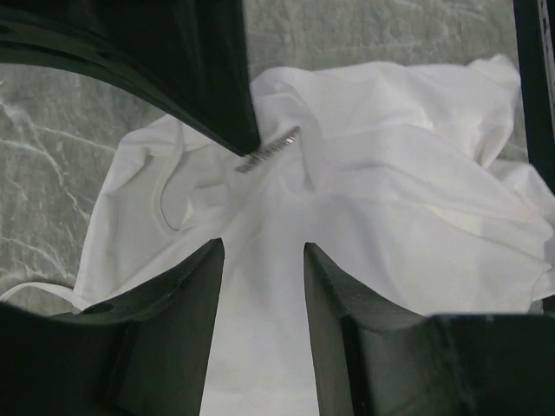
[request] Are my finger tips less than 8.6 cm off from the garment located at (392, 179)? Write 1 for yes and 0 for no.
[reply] 0
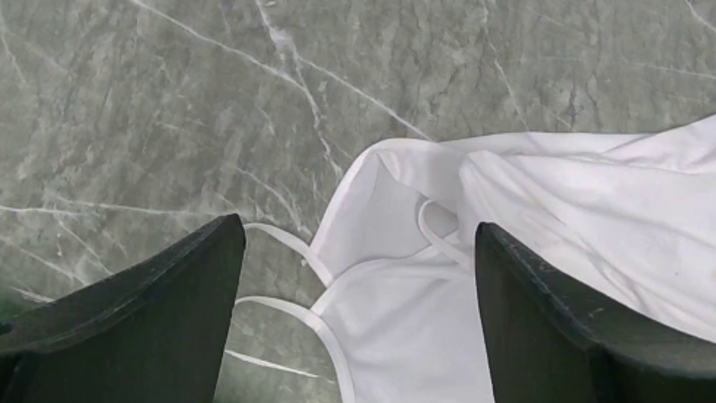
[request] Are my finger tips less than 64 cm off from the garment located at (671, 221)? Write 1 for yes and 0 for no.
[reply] 1
